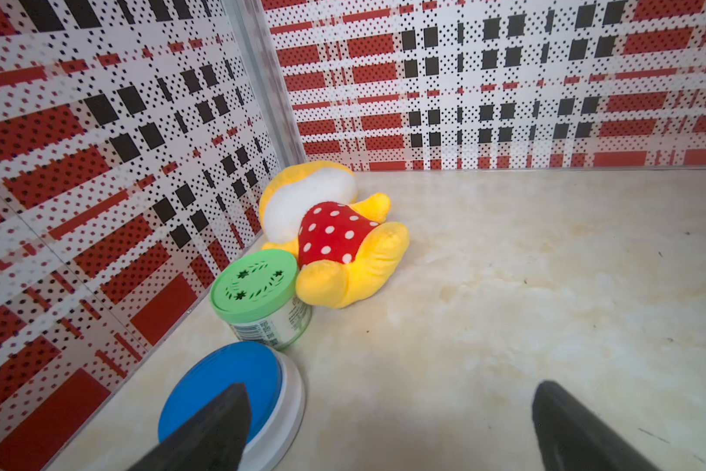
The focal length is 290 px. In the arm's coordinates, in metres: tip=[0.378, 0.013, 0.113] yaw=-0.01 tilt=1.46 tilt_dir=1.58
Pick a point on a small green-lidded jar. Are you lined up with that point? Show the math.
Small green-lidded jar: pixel (254, 298)
Spot straight below the gripper: below the picture
Offset right in the picture ≈ -0.111 m
Offset up in the picture ≈ 0.109 m
Picture right, in the arm's axes = (cos(yaw), sin(yaw)) = (cos(-0.01), sin(-0.01)) = (1.000, -0.010)
Picture up, in the arm's axes = (-sin(yaw), cos(yaw)) = (0.010, 1.000)
Move = offset right × picture right + offset up × picture up = -0.111 × (1.000, -0.010) + 0.109 × (0.010, 1.000) = (-0.110, 0.110) m
Goal = tip + move = (0.378, 0.013) + (-0.110, 0.110) = (0.268, 0.123) m
Length of the move = √((-0.110)² + 0.110²) = 0.156 m
Lined up (within 0.02 m)? 0.156 ≥ 0.02, so no
